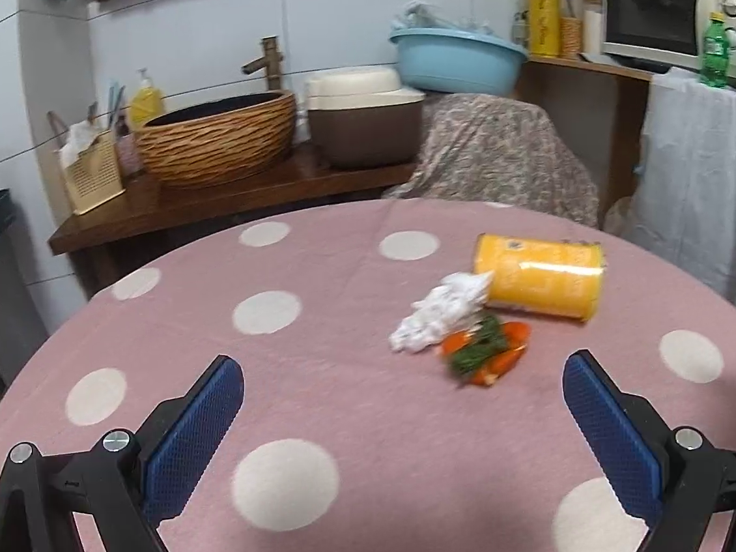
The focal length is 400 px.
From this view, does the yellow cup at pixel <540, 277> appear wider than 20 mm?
yes
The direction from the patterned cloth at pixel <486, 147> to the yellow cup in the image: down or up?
down
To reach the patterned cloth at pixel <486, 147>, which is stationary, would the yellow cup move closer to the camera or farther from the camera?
farther
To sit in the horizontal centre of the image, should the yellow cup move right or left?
left
